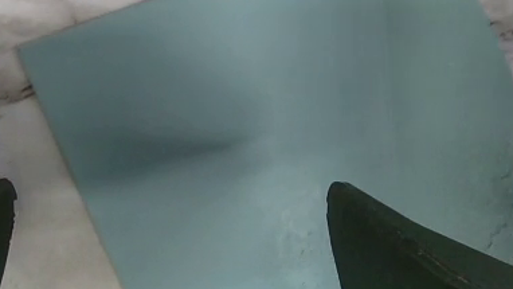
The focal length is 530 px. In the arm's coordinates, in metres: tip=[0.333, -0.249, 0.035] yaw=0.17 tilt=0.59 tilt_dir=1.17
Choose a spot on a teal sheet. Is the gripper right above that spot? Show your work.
Teal sheet: pixel (208, 106)
Spot straight below the gripper: (150, 164)
Offset right in the picture ≈ 0.019 m
Offset up in the picture ≈ 0.017 m
Picture right, in the arm's axes = (cos(yaw), sin(yaw)) = (cos(0.17), sin(0.17)) = (0.986, 0.169)
Picture up, in the arm's axes = (-sin(yaw), cos(yaw)) = (-0.169, 0.986)
Move = offset right · picture right + offset up · picture up = 0.019 · (0.986, 0.169) + 0.017 · (-0.169, 0.986) = (0.016, 0.020) m
Target = tip + move = (0.333, -0.249) + (0.016, 0.020) = (0.349, -0.229) m
Distance to move = √(0.016² + 0.020²) = 0.026 m
Lined up (within 0.02 m)? 0.026 ≥ 0.02, so no
